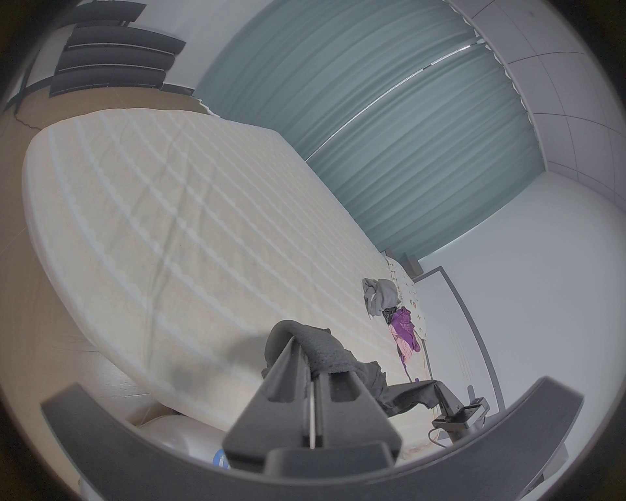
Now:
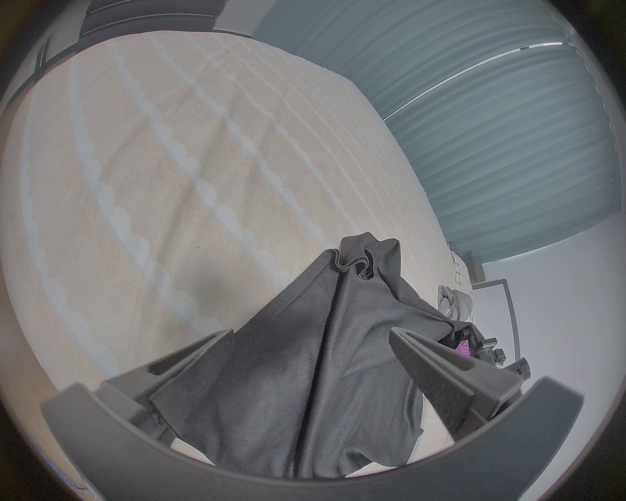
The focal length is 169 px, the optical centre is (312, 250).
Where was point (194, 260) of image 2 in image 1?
[179, 250]
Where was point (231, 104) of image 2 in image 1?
[187, 176]
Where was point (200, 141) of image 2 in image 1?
[175, 198]
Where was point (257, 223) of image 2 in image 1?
[206, 236]
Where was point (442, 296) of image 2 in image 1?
[368, 287]
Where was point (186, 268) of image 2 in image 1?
[175, 253]
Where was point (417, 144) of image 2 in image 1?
[338, 174]
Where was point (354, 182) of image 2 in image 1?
[266, 212]
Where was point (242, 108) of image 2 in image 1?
[193, 177]
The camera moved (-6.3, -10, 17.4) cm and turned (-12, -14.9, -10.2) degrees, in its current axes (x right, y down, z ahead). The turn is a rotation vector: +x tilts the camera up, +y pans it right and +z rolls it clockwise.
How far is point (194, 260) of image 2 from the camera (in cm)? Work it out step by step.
In image 1: (179, 250)
Lens distortion: too large to triangulate
Estimated depth ≈ 11.5 cm
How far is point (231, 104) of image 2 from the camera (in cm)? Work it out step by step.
In image 1: (187, 176)
Lens distortion: too large to triangulate
Estimated depth ≈ 16.4 cm
